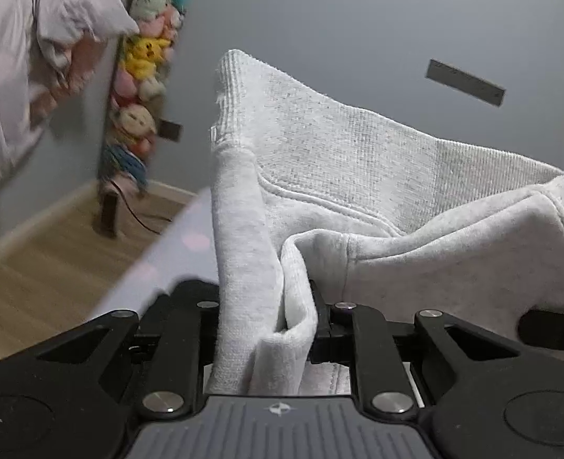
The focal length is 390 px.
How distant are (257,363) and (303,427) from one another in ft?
0.13

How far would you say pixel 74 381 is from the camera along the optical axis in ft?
0.22

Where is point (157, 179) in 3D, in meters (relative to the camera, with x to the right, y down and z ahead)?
(-0.658, -0.256, 1.978)

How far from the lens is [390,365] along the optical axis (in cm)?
7.8

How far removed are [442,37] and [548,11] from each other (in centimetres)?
64.8

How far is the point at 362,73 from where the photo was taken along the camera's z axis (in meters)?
1.66

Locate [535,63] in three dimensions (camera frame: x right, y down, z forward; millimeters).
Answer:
(1279, -795, 1513)

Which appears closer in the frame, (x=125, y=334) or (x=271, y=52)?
(x=125, y=334)

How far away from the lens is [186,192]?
1977 mm

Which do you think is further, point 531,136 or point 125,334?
point 531,136

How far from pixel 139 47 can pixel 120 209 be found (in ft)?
2.37

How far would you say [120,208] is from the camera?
60.36 inches

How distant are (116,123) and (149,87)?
0.779ft

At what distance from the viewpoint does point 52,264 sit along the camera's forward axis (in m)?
1.29

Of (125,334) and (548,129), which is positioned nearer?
(125,334)

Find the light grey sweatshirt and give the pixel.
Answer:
(361, 170)

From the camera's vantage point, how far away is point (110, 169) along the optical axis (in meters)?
1.75

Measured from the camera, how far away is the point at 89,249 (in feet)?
4.73
